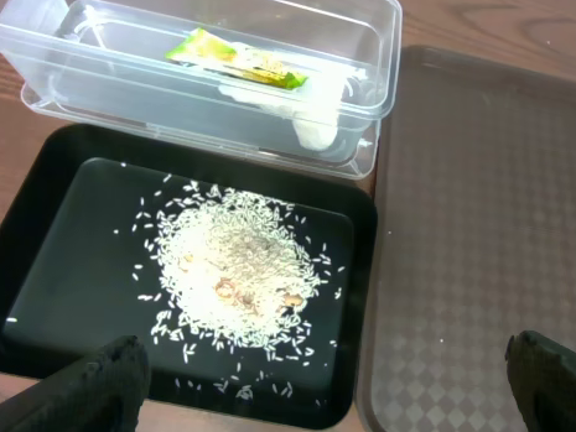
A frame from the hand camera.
**Question:** In image terms, is the black tray at (53, 281) left of the end effector?
**Answer:** yes

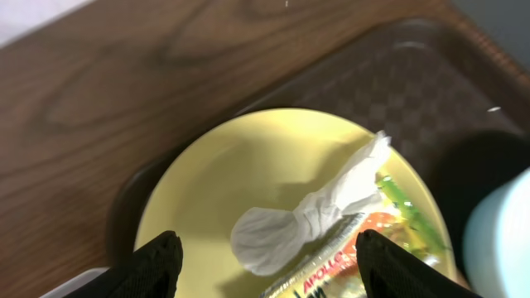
**Question:** In image terms, is the black tray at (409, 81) left of the end effector?
**Answer:** no

